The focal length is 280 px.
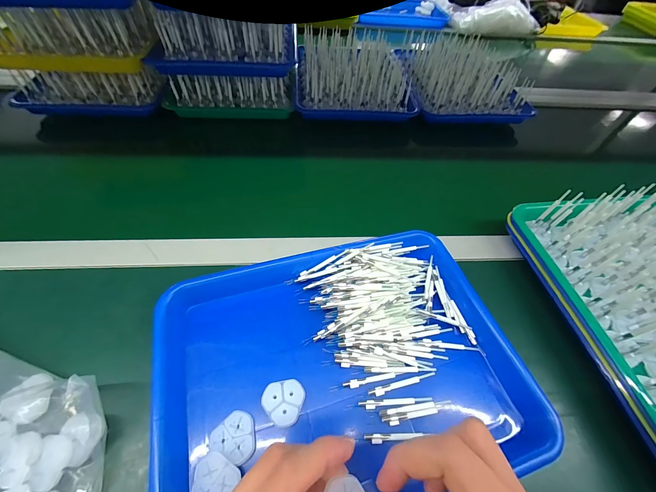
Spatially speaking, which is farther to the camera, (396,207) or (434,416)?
(396,207)

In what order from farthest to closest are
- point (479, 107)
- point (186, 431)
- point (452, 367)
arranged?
point (479, 107) > point (452, 367) > point (186, 431)

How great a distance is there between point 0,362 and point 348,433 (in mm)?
327

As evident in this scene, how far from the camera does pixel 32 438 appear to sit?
22.6 centimetres

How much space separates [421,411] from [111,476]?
265 millimetres

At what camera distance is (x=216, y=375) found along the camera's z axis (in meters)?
0.270

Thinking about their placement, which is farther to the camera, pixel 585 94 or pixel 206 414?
pixel 585 94

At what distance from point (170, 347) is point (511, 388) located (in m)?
0.329

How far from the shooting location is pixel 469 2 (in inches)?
33.64

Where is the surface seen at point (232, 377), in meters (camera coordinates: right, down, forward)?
(-0.092, 0.126, 0.271)

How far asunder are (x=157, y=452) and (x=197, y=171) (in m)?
0.683

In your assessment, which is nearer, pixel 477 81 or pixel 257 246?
pixel 257 246

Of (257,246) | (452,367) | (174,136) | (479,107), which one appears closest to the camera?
(452,367)

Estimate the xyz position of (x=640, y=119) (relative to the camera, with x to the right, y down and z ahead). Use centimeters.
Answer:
(206.0, -83.6, 186.0)

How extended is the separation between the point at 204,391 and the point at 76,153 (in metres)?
0.632

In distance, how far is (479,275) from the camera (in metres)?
0.405

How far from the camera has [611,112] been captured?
99.3 centimetres

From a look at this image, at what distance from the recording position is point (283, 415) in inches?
9.69

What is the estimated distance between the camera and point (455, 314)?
0.318 metres

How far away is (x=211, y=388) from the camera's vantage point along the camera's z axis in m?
0.264

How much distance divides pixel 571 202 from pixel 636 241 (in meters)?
0.102

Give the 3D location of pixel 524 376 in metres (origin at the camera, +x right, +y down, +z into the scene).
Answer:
(0.187, 0.123, 0.267)

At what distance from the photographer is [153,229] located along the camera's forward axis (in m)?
0.787
